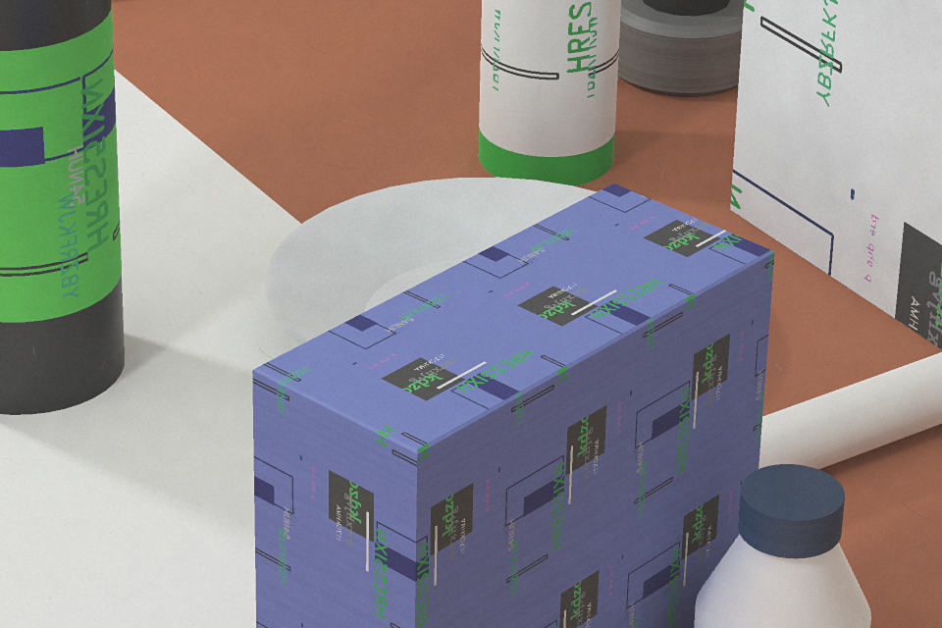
- Which is the closer of the two, the surface at (447, 614) or the surface at (799, 254)? Tell me briefly.
- Looks like the surface at (447, 614).
- How far are the surface at (799, 254) and the surface at (447, 614) from each other? Tell me briefly.
- About 1.6 feet, straight-line.
- Need depth of the surface at (99, 387) from the camera. Tell me briefly.
- Maybe 4.1 feet.
